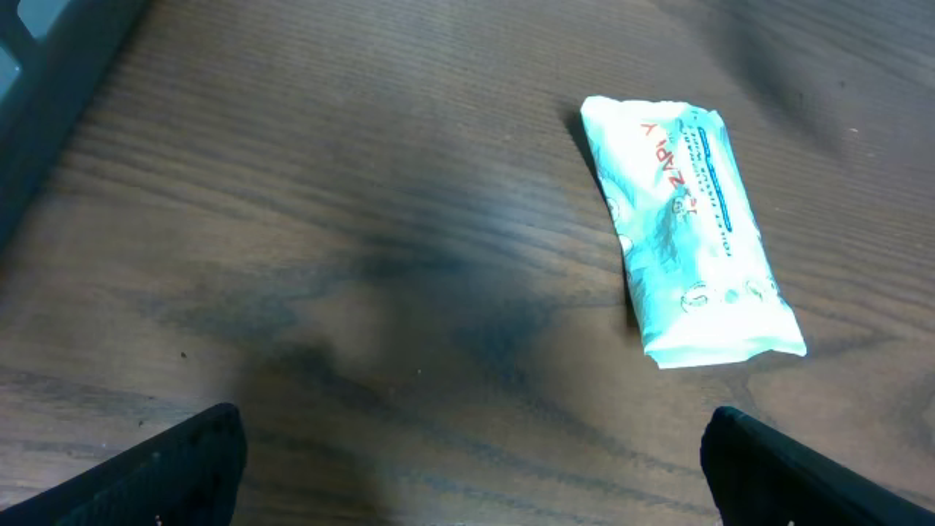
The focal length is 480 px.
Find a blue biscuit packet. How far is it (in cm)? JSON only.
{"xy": [716, 316], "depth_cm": 18.1}
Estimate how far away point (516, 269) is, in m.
0.20
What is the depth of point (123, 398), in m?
0.15
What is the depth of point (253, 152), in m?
0.19
